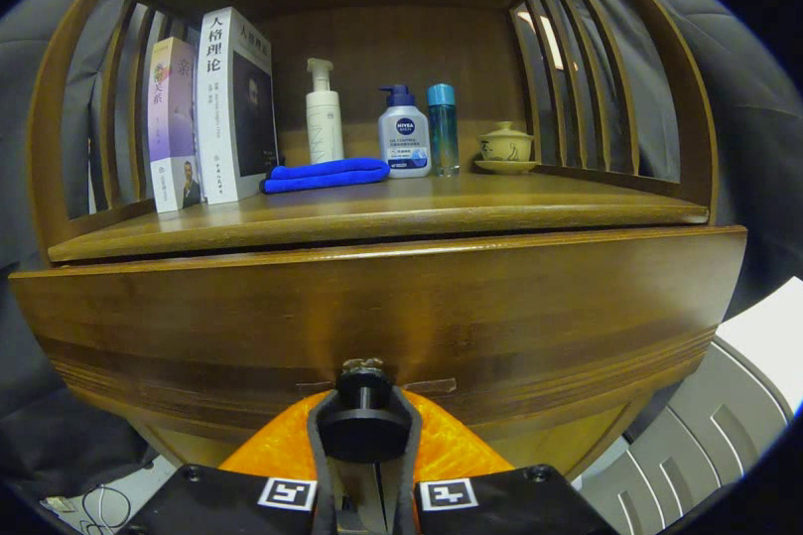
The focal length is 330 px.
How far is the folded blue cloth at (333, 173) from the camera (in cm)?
34.8
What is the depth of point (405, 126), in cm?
35.2
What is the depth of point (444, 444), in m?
0.091
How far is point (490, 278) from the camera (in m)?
0.127
